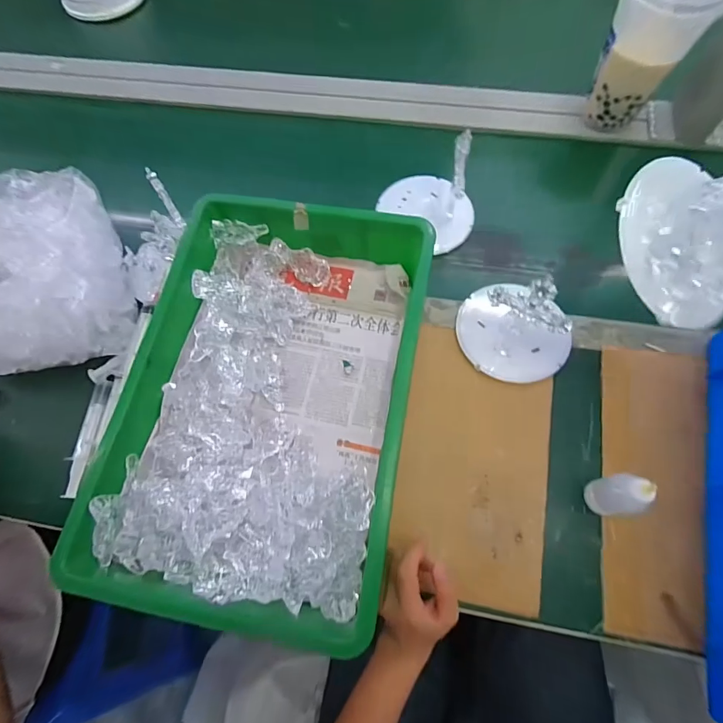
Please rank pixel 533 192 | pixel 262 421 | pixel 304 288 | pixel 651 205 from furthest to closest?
pixel 533 192 → pixel 304 288 → pixel 262 421 → pixel 651 205

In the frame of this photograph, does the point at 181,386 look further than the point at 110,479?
Yes

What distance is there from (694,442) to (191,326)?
1.853ft

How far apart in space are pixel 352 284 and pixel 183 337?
21.0 cm

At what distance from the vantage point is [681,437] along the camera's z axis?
43.5cm

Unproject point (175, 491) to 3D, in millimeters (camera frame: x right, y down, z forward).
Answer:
(-174, 122, 376)

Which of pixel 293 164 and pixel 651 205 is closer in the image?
pixel 651 205

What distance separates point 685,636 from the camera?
37.0 centimetres

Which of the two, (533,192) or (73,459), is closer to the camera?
(73,459)

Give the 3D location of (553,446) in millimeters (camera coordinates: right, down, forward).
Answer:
(207, 93, 439)

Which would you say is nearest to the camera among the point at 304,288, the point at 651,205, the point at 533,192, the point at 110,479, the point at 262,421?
the point at 651,205

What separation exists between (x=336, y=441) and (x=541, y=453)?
221 mm

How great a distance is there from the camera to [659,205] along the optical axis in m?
0.298

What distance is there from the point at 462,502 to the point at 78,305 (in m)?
0.463

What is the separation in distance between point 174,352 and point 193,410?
0.071m

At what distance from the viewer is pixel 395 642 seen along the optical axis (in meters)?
0.386

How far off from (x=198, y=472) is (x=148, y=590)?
109 millimetres

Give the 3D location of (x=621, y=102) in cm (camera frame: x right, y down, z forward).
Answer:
(34.9, -34.7, 55.6)

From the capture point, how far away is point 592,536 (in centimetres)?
40.9

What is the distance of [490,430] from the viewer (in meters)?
0.448

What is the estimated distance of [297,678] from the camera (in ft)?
1.927

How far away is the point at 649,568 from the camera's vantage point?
1.293 feet

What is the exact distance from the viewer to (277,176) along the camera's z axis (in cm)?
89.4
